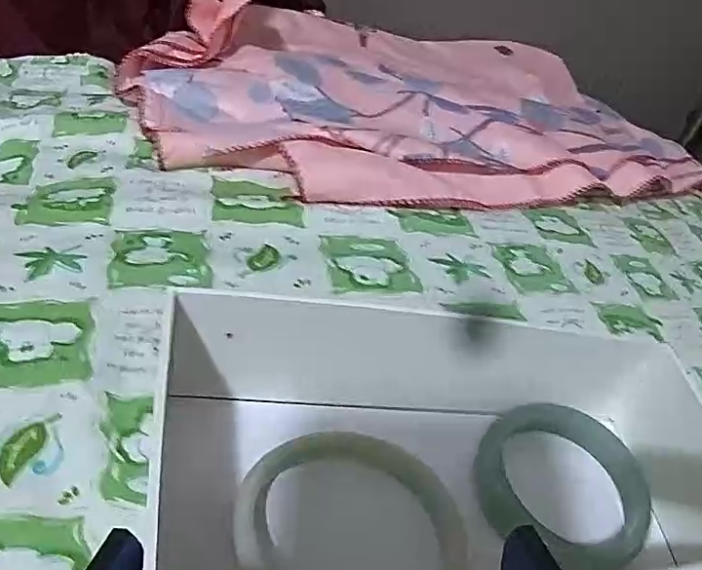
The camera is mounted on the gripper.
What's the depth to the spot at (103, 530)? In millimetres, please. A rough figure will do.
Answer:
143 millimeters
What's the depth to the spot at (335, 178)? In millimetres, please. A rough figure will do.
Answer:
309 millimeters
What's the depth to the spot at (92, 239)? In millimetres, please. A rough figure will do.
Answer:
244 millimeters
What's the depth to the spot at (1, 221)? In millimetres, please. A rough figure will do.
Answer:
241 millimeters
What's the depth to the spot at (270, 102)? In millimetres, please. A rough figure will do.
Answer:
370 millimeters
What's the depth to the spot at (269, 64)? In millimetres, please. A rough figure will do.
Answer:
406 millimeters
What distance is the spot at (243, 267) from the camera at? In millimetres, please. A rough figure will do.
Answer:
252 millimeters
